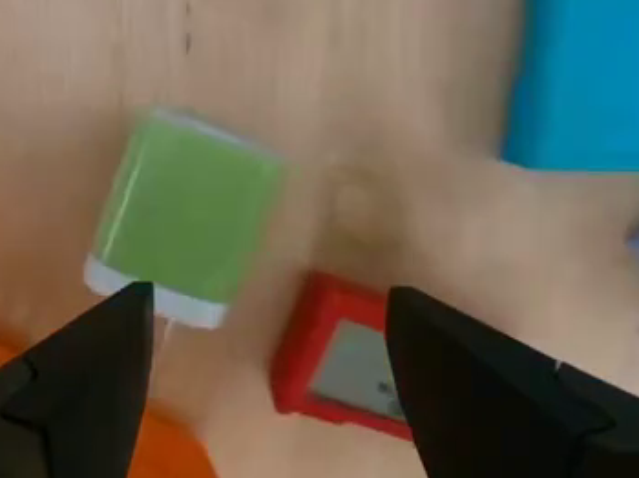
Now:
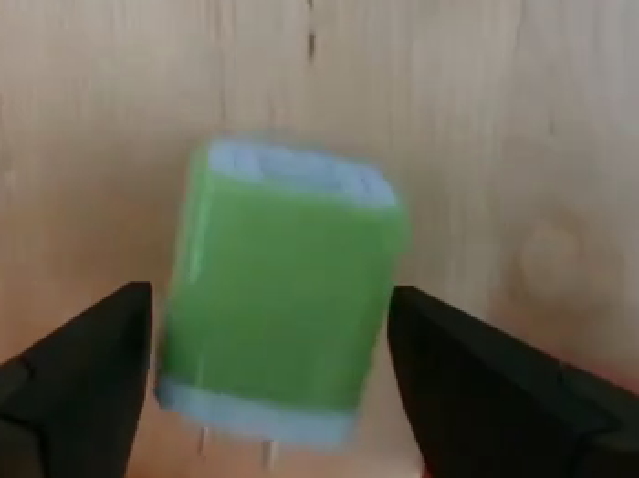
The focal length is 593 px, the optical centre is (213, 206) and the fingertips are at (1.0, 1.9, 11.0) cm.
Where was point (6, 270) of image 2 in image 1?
out of view
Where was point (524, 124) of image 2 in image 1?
[334, 108]
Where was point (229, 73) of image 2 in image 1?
[126, 62]
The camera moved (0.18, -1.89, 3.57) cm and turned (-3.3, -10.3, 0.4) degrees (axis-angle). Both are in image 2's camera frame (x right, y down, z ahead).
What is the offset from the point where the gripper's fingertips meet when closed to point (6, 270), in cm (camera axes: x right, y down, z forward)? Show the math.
Match in image 1: out of view, so can't triangulate
Depth by eye ≈ 11.9 cm
Right of the camera = (x − centre x) × depth ÷ focal length = (6 − 213) × 11.9 ÷ 593 = -4.2 cm
Down from the camera = (y − centre y) × depth ÷ focal length = (270 − 206) × 11.9 ÷ 593 = 1.3 cm
Offset = (right, down, depth) − fingertips = (-4.2, 1.3, 11.9) − (1.0, 1.9, 11.0) = (-5.2, -0.6, 0.9) cm
Between the fingers? no
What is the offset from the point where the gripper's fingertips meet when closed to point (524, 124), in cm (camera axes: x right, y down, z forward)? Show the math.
Match in image 1: (334, 108)
Lens distortion: small
Corrected for the turn = (334, 108) rotated by (3.3, 10.3, -0.4) degrees = (452, 65)
Disparity in x = 452 − 524 = -72 px
Pixels from centre = 452 − 213 = 239 px
Depth = (focal length × move right − pixels from centre × move ahead) ÷ disparity = (593 × 0.18 − 239 × 3.57) ÷ (-72) = (106.74 − 853.23) ÷ (-72) = -746.49 ÷ (-72) = 10.4 cm
Right of the camera = (x − centre x) × depth ÷ focal length = (524 − 213) × 10.4 ÷ 593 = 5.5 cm
Down from the camera = (y − centre y) × depth ÷ focal length = (124 − 206) × 10.4 ÷ 593 = -1.4 cm
Offset = (right, down, depth) − fingertips = (5.5, -1.4, 10.4) − (1.0, 1.9, 11.0) = (4.5, -3.3, -0.6) cm
Between the fingers? no
